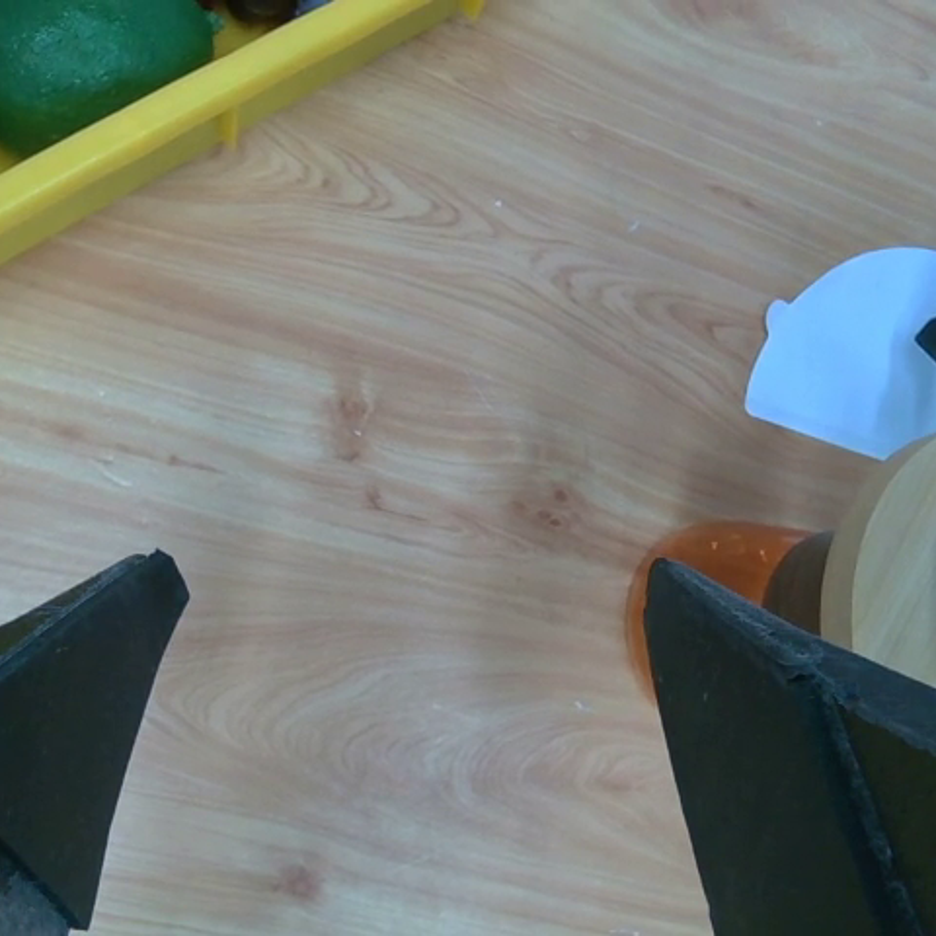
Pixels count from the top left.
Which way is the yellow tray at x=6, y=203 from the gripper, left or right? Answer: left
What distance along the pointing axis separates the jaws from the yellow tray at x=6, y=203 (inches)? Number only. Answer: 5.4
